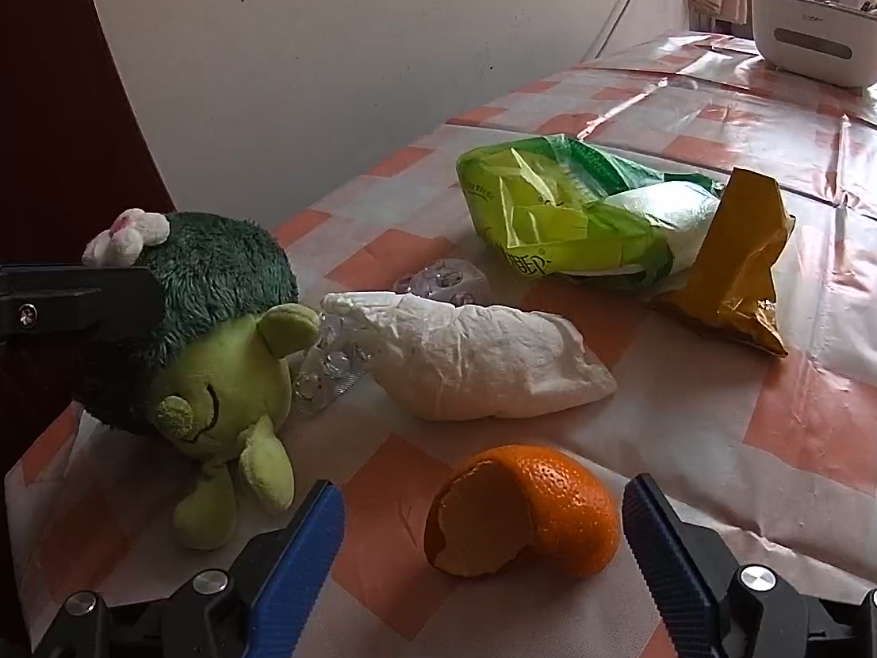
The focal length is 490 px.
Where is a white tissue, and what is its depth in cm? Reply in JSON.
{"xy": [446, 359], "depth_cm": 15.8}
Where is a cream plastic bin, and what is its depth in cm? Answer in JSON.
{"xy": [838, 44], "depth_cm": 40.0}
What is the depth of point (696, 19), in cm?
120.4
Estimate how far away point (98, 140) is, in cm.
20.8
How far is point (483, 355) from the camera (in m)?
0.161
